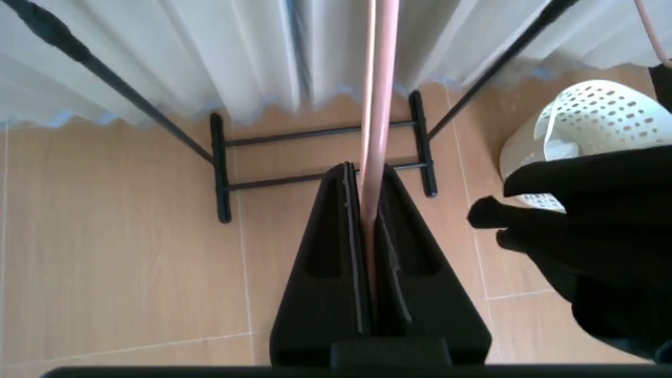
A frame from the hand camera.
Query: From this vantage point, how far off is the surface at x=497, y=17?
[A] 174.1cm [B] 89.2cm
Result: B
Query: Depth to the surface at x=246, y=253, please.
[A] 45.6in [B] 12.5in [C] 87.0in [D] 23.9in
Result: A
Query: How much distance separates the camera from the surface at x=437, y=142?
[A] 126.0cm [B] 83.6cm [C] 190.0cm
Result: A
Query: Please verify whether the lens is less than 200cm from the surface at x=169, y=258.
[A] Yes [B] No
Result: A
